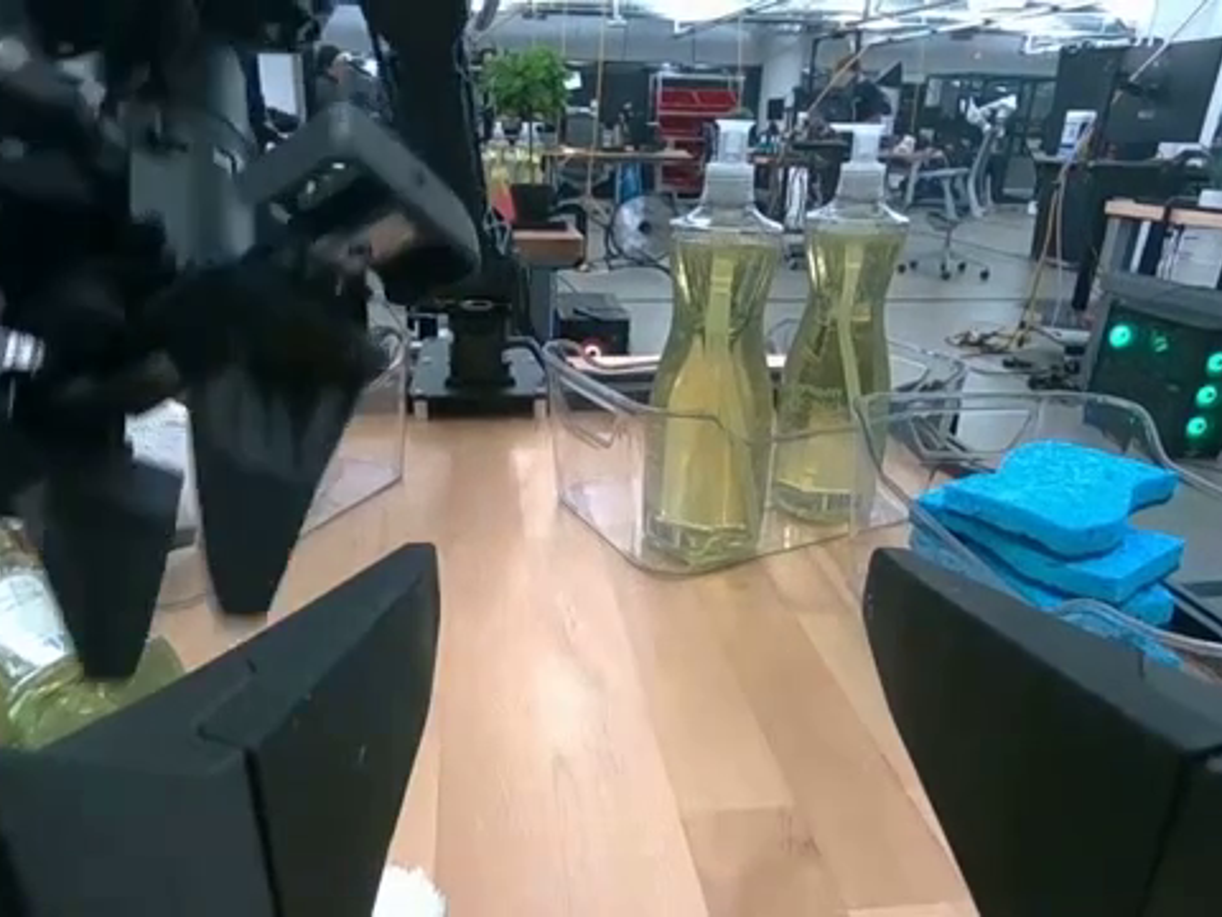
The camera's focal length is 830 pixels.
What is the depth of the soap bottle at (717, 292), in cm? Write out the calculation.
Actual span ≈ 26.1 cm
Edge pixels: (700, 567), (729, 120)
Span in pixels = sqrt((729 - 700)^2 + (567 - 120)^2) = 448 px
Depth = focal length * actual span / span in pixels = 830 * 26.1 / 448 = 48.4 cm
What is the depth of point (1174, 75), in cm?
310.3
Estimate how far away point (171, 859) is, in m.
0.048
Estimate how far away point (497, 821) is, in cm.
32.6
